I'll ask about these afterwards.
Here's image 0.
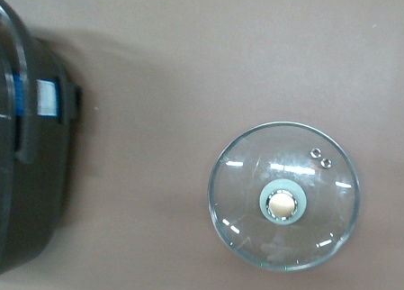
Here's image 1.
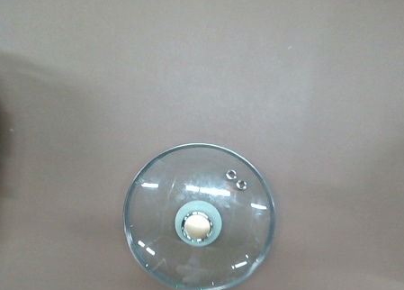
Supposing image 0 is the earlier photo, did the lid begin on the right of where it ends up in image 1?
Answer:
Yes
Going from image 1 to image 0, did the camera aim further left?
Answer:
Yes
